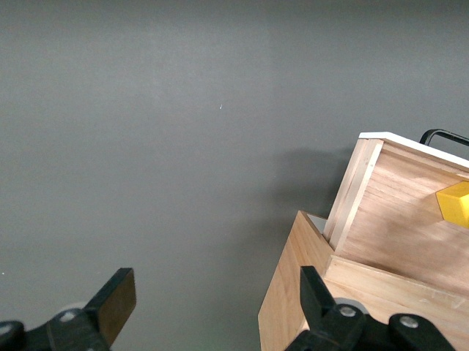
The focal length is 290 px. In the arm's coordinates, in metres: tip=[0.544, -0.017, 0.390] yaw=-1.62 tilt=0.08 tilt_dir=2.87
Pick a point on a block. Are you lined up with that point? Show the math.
Block: at (453, 197)
Where the gripper would land: (235, 176)
Gap right in the image: about 0.316 m
Gap up in the image: about -0.012 m
Image right, in the arm's axes = (cos(yaw), sin(yaw)) = (cos(-1.62), sin(-1.62)) = (-0.049, -0.999)
Image up, in the arm's axes = (-sin(yaw), cos(yaw)) = (0.999, -0.049)
Move = gap right * image right + gap up * image up = 0.316 * (-0.049, -0.999) + (-0.012) * (0.999, -0.049) = (-0.027, -0.315) m
Target = tip + move = (0.544, -0.017) + (-0.027, -0.315) = (0.517, -0.332) m
Distance to move = sqrt((-0.027)^2 + (-0.315)^2) = 0.316 m
Lined up (within 0.02 m)? 0.316 >= 0.02, so no
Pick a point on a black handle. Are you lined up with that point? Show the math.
Black handle: at (429, 134)
Where the gripper would land: (235, 176)
Gap right in the image: about 0.280 m
Gap up in the image: about 0.078 m
Image right, in the arm's axes = (cos(yaw), sin(yaw)) = (cos(-1.62), sin(-1.62)) = (-0.049, -0.999)
Image up, in the arm's axes = (-sin(yaw), cos(yaw)) = (0.999, -0.049)
Move = gap right * image right + gap up * image up = 0.280 * (-0.049, -0.999) + 0.078 * (0.999, -0.049) = (0.064, -0.284) m
Target = tip + move = (0.544, -0.017) + (0.064, -0.284) = (0.608, -0.301) m
Distance to move = sqrt(0.064^2 + (-0.284)^2) = 0.291 m
Lined up (within 0.02 m)? 0.291 >= 0.02, so no
